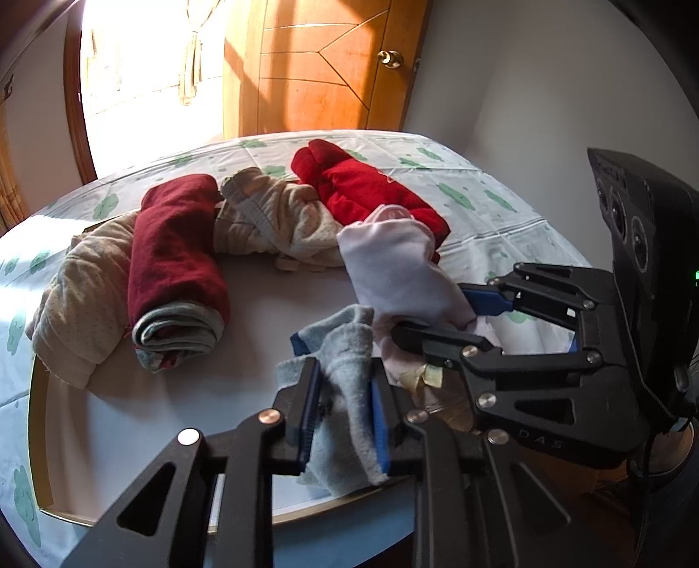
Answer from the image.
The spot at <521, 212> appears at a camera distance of 40.2 centimeters.
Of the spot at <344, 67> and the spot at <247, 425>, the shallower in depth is the spot at <247, 425>.
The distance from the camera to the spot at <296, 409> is 8.0 centimeters.
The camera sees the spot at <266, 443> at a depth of 6.6 centimeters.
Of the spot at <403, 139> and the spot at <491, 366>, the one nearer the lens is the spot at <491, 366>.
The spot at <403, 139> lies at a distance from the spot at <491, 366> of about 63.7 centimeters.
